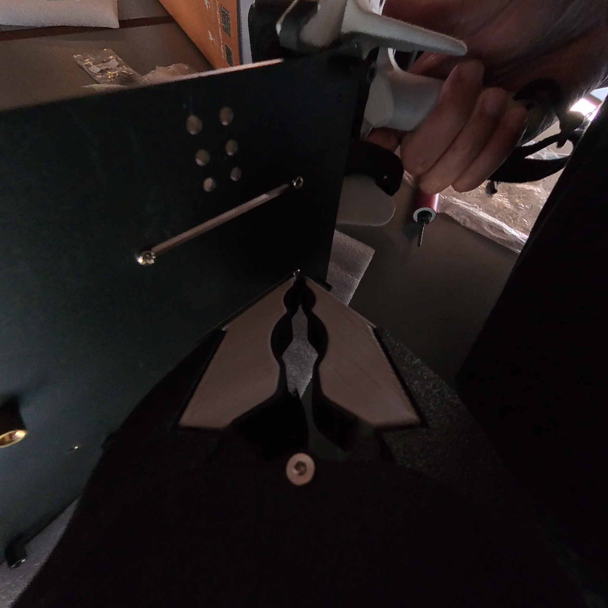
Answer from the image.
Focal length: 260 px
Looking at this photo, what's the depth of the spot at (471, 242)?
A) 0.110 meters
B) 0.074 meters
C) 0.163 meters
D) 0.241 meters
D) 0.241 meters
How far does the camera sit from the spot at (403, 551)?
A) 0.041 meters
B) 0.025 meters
A) 0.041 meters
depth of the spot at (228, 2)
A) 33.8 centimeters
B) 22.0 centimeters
B) 22.0 centimeters
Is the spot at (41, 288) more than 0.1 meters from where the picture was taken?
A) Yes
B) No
B) No
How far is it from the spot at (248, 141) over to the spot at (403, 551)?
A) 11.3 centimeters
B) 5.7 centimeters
A) 11.3 centimeters
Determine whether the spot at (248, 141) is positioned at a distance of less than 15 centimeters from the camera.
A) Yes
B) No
A) Yes
